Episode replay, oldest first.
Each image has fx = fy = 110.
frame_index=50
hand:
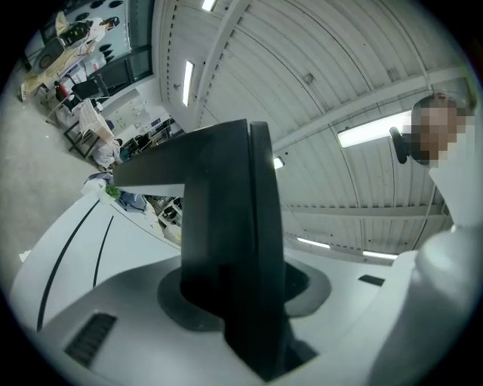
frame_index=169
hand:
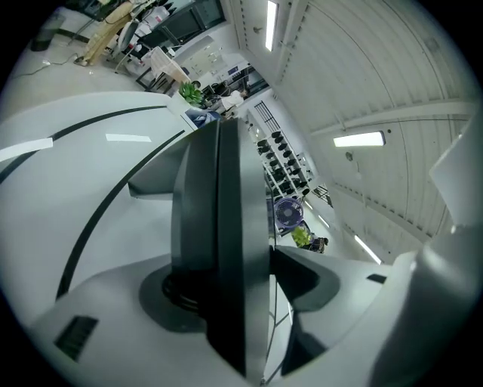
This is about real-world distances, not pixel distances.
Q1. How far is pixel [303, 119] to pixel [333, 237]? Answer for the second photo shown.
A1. Roughly 5.61 m

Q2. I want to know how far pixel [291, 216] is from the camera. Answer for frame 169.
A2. Roughly 0.55 m

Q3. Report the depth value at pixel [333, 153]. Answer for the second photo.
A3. Roughly 2.67 m

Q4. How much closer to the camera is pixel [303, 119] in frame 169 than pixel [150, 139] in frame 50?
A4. 1.01 m

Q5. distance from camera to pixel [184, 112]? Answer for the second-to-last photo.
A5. Roughly 3.25 m

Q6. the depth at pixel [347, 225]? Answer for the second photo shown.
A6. Roughly 3.67 m

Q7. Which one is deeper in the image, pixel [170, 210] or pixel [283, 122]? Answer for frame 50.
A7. Pixel [170, 210]

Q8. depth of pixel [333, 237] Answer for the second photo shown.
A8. Roughly 4.73 m

